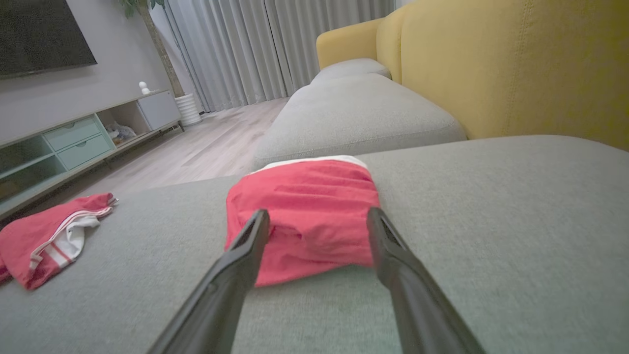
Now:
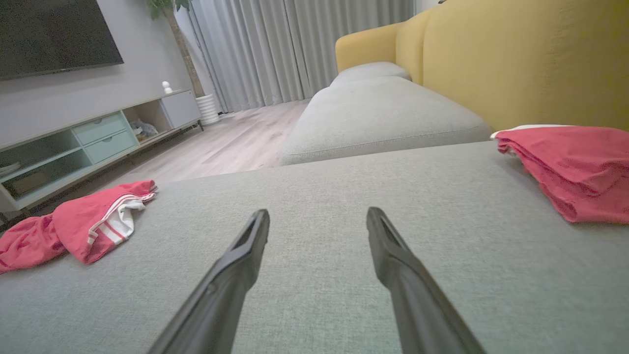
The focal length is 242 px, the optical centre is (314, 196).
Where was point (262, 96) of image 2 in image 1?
[245, 95]
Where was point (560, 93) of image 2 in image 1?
[528, 91]
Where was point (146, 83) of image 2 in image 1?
[122, 84]
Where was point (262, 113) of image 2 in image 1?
[245, 112]
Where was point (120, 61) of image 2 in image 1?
[93, 61]
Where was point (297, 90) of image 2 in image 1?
[279, 87]
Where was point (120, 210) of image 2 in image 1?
[68, 229]
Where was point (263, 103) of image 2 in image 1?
[246, 102]
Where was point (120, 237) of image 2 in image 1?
[66, 259]
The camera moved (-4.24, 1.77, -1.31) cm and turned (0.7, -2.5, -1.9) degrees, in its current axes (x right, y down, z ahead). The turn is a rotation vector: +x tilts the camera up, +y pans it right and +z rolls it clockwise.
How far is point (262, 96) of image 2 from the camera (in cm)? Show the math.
In image 1: (245, 95)
Lens distortion: small
With the camera's turn undone = (245, 95) rotated by (-0.7, 2.5, 1.9) degrees = (260, 98)
Disparity in x = 260 − 262 = -2 px, too small to triangulate
Depth ≈ 370.9 cm
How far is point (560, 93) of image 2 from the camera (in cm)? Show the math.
In image 1: (528, 91)
Lens distortion: too large to triangulate
Depth ≈ 43.8 cm
